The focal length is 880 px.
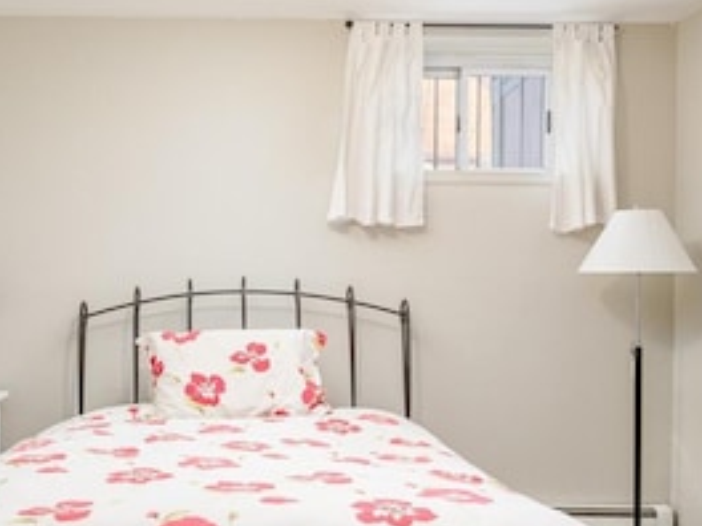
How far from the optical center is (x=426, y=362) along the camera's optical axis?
401cm

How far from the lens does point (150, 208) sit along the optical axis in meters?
3.87

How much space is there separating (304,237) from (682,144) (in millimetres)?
1754

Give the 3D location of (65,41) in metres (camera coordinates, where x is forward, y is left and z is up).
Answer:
(3.85, 1.27, 0.98)

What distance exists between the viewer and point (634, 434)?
13.2 ft

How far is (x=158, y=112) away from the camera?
389 centimetres

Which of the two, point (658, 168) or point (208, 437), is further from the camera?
point (658, 168)

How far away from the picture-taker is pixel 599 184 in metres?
4.13

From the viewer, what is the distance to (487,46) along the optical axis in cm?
419

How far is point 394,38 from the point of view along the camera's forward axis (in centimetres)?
402

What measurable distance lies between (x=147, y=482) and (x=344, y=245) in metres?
2.17

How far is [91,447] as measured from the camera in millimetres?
2423

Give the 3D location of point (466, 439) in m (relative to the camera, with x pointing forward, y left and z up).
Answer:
(4.02, -0.51, -0.80)

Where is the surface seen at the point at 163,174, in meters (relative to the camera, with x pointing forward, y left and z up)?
(3.88, 0.84, 0.39)

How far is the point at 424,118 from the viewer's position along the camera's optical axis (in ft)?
13.6

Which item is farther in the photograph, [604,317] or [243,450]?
[604,317]

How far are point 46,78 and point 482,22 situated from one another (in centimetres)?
195

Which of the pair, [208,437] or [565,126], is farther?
[565,126]

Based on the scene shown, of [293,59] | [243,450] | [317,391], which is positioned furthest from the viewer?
[293,59]

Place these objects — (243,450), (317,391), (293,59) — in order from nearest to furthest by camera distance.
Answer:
(243,450)
(317,391)
(293,59)

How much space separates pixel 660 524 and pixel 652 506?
0.29 ft

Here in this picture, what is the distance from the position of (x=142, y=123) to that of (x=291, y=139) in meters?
0.66

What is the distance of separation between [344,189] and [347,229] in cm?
18
